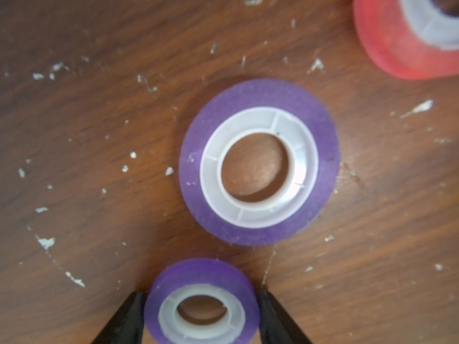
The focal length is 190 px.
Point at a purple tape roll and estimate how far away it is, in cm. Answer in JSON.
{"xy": [201, 276], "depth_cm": 7.8}
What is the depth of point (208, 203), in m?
0.07
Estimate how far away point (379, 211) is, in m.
0.08
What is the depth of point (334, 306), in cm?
9.4
